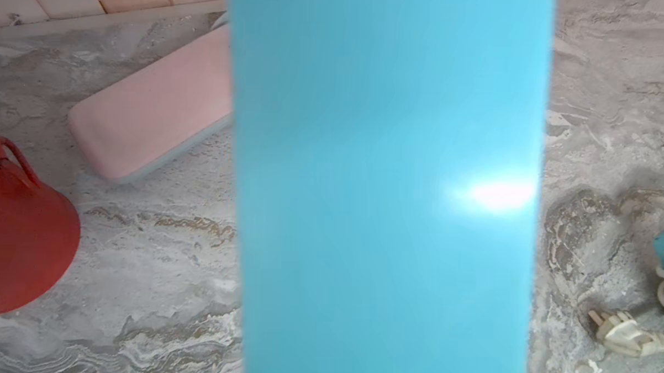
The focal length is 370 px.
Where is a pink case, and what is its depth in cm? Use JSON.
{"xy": [149, 116], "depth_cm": 29.5}
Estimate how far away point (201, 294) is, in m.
0.287
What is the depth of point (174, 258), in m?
0.293
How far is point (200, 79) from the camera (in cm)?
31.5
